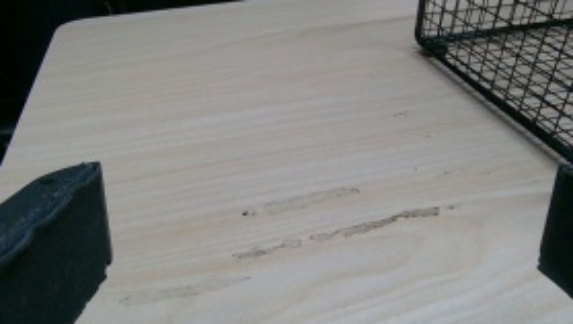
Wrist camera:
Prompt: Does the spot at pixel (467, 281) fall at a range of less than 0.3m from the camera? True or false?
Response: true

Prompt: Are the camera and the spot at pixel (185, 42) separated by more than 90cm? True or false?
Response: false

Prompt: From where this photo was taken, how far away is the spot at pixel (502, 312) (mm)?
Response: about 168mm

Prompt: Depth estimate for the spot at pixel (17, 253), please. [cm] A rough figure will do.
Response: about 6cm

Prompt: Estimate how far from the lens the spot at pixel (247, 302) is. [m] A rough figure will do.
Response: about 0.18m

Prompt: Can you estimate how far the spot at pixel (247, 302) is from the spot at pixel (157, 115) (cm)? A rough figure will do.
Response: about 17cm

